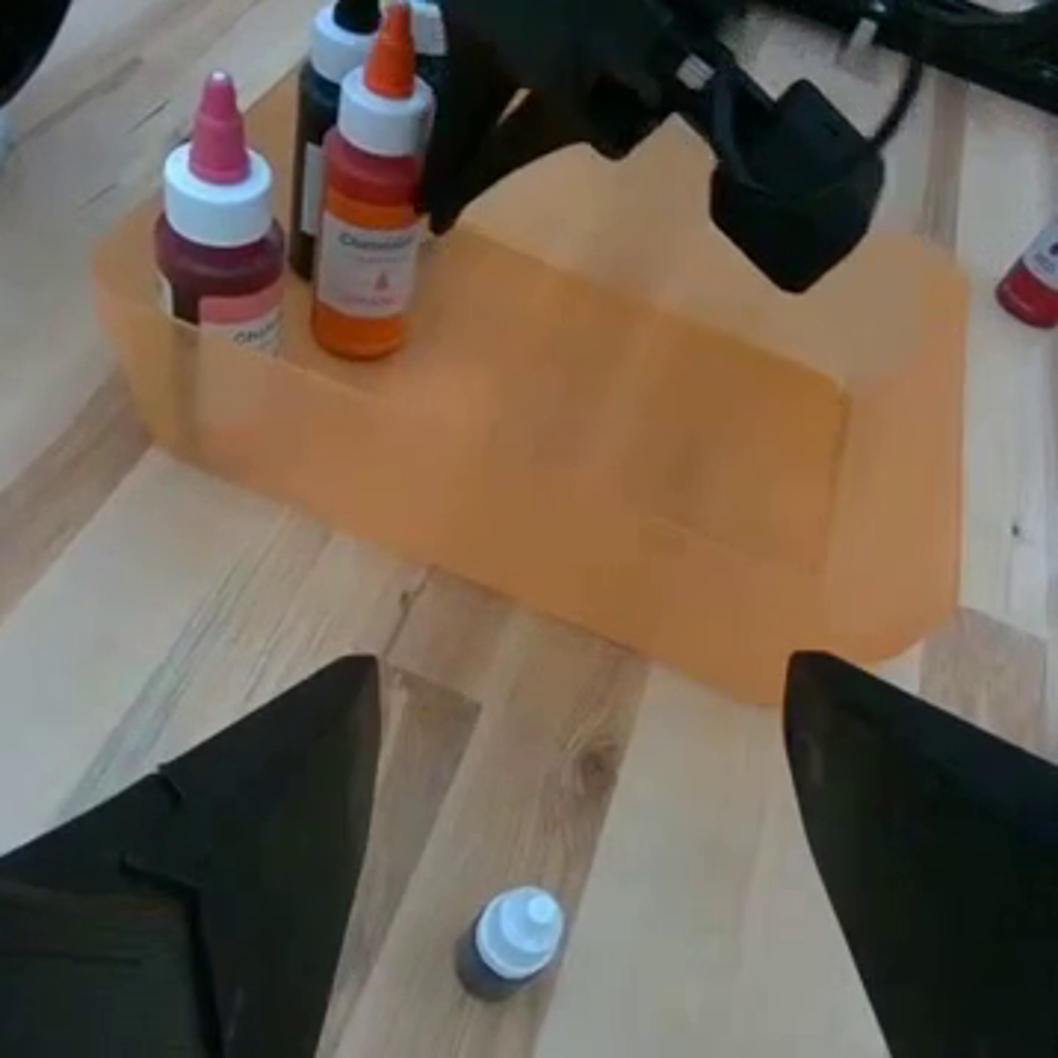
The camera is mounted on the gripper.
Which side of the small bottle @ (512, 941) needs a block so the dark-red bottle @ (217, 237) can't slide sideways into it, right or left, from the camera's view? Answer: left
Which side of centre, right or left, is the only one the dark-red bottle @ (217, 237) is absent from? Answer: right
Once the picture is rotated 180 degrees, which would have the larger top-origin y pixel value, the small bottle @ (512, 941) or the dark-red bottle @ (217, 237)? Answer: the dark-red bottle
